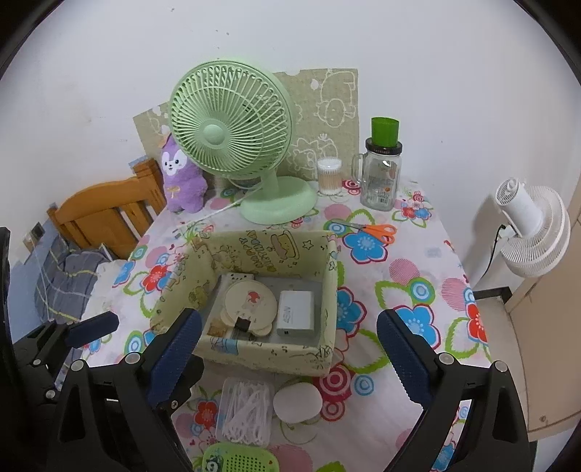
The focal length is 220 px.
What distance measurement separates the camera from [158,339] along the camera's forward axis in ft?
0.259

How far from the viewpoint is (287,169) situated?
563mm

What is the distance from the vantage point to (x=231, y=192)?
58.3 centimetres

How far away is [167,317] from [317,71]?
532mm

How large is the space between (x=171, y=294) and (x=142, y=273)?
0.789 feet

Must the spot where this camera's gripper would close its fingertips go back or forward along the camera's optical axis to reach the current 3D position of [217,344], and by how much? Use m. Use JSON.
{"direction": "forward", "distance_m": 0.058}

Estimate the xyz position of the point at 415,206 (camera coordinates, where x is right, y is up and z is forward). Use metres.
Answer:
(0.287, 0.095, 0.441)

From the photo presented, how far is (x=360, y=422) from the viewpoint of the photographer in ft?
0.626

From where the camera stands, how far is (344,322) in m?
0.290

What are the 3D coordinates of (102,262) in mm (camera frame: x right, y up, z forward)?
(-843, -62, 748)

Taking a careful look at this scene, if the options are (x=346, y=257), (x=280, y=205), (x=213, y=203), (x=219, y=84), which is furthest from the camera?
(x=213, y=203)

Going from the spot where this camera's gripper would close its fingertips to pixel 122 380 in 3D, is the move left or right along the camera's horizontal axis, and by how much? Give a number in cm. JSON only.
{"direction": "left", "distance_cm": 5.8}

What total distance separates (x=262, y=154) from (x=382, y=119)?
9.25 inches

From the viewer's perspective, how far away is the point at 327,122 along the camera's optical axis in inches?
18.16

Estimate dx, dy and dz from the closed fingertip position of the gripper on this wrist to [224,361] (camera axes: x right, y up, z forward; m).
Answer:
(-0.077, -0.097, 0.105)

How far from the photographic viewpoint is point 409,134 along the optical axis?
445 mm

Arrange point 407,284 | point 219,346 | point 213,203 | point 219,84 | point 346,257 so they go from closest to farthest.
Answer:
point 219,346 < point 219,84 < point 407,284 < point 346,257 < point 213,203

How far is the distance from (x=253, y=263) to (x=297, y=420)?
22.3 centimetres

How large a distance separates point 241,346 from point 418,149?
1.918 feet

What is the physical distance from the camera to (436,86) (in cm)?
33.4

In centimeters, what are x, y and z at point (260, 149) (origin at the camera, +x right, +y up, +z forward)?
(-4.2, 14.7, 30.7)

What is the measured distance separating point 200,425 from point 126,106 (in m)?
0.763

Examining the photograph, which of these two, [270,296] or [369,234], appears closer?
[270,296]

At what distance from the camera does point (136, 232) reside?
2.569 feet

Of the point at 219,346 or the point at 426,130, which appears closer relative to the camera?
the point at 219,346

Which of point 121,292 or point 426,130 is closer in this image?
point 121,292

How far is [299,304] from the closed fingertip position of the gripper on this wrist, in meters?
0.155
